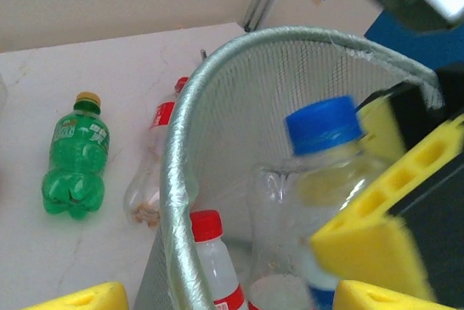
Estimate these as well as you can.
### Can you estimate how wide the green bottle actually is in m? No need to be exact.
0.06 meters.

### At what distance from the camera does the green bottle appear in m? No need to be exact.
0.35 meters.

